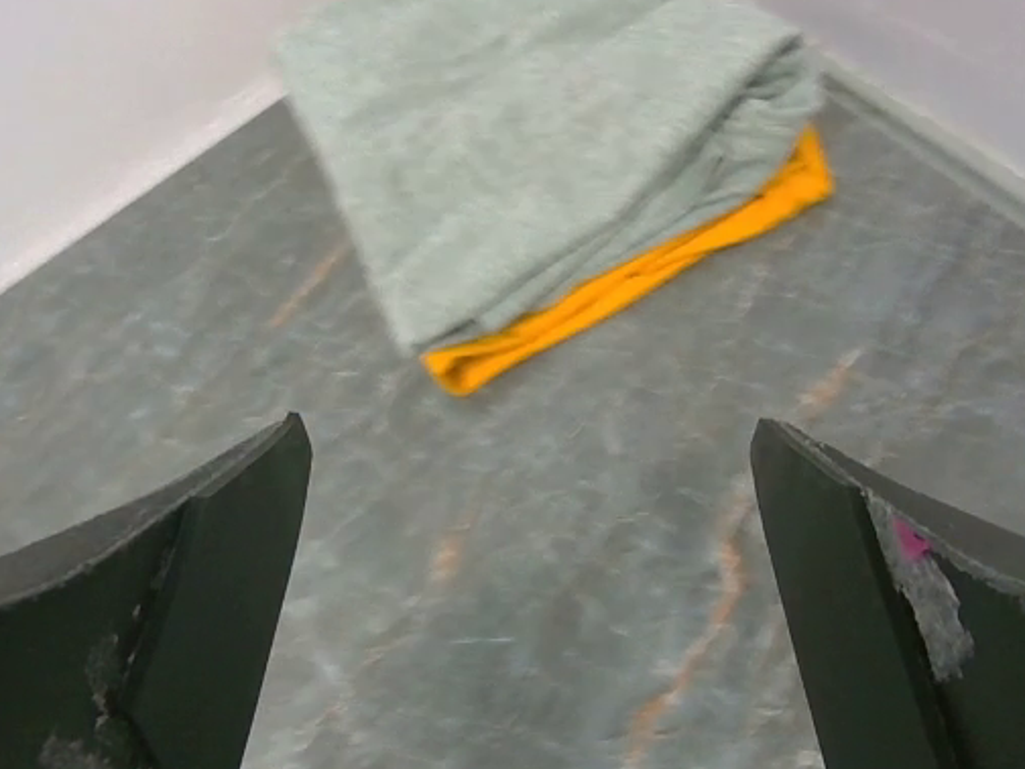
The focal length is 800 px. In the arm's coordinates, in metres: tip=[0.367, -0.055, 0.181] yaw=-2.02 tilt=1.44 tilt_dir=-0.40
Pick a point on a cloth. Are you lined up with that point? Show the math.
Cloth: pixel (527, 108)
Where the gripper would land if lowered vertically: (680, 628)
Error right in the image ~ -0.040 m
Error up in the image ~ 0.228 m
Image right, in the arm's axes = (cos(yaw), sin(yaw)) = (cos(-2.02), sin(-2.02)) = (-0.434, -0.901)
Image up, in the arm's axes = (-sin(yaw), cos(yaw)) = (0.901, -0.434)
Move = error right * image right + error up * image up = -0.040 * (-0.434, -0.901) + 0.228 * (0.901, -0.434) = (0.223, -0.063) m
New position = tip + move = (0.367, -0.055) + (0.223, -0.063) = (0.590, -0.118) m
Distance to move = sqrt(0.223**2 + (-0.063)**2) = 0.232 m
Lined up (within 0.02 m)? 0.232 >= 0.02, so no
